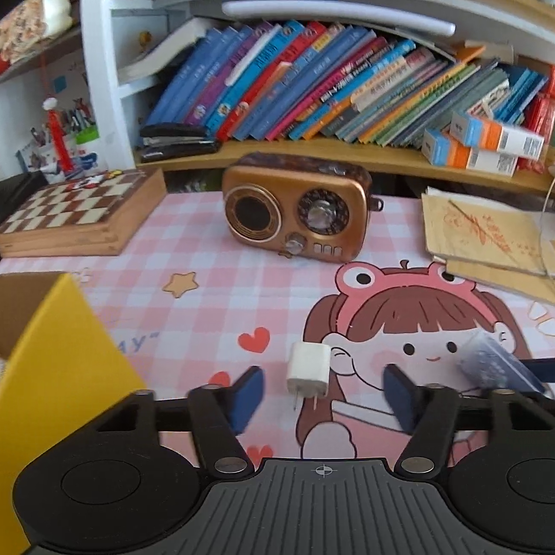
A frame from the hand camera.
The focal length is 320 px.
between the white charger plug and the brown retro radio, the smaller one irl is the white charger plug.
compared to the wooden chessboard box seen at (73, 214), the white charger plug is more to the right in this shot.
To reach the wooden chessboard box seen at (73, 214), the bottle would have to move horizontally in the image, toward the left.
Looking at the image, the brown retro radio is positioned relative to the yellow cardboard box seen at (55, 354) in this vertical direction: up.
The brown retro radio is the target; the vertical direction the bottle needs to travel in the image is up.
To reach the brown retro radio, the bottle would have to move horizontally in the image, toward the left.
Moving the yellow cardboard box seen at (55, 354) over to the white charger plug requires a horizontal shift in the frame to the right.
With the white charger plug as reference, camera depth of the yellow cardboard box seen at (55, 354): closer.
